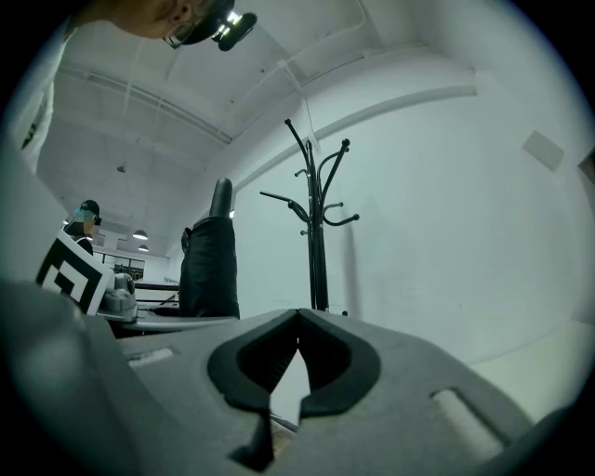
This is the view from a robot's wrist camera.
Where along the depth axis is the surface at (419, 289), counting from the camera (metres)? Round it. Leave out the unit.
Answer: 0.44
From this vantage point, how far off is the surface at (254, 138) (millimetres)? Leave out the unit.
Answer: 1630
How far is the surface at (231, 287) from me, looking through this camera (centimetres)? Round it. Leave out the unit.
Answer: 14
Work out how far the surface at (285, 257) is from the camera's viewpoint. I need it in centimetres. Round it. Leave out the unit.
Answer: 89
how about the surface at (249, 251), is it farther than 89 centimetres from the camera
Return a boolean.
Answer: true
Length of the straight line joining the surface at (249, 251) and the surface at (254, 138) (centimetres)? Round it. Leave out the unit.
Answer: 154
